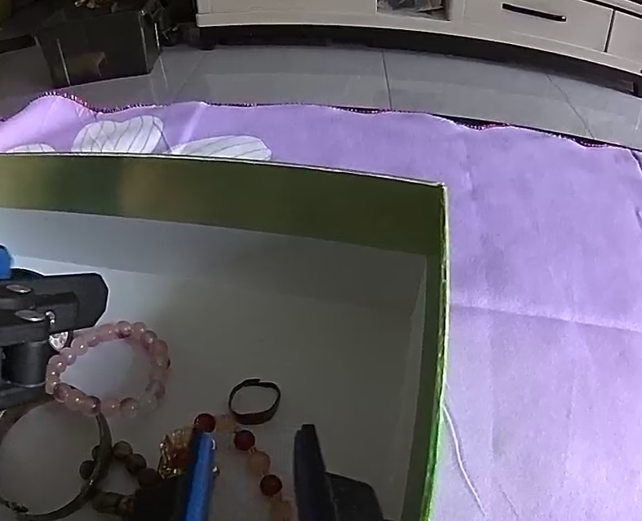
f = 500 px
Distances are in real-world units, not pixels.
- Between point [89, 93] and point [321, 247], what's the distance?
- approx. 1558mm
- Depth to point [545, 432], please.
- approx. 188mm
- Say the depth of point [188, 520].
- approx. 76mm
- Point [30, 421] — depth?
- approx. 180mm
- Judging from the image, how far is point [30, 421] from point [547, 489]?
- approx. 217mm
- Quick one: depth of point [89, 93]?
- approx. 1461mm
